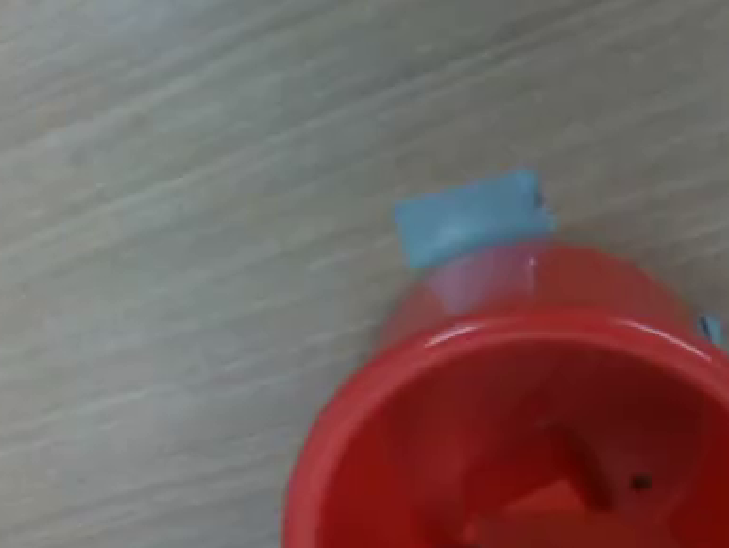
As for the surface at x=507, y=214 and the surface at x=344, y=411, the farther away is the surface at x=507, y=214.
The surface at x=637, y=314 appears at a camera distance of 200 mm.
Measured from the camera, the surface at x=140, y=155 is 270 mm away.
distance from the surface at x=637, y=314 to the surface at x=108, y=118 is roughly 134 mm
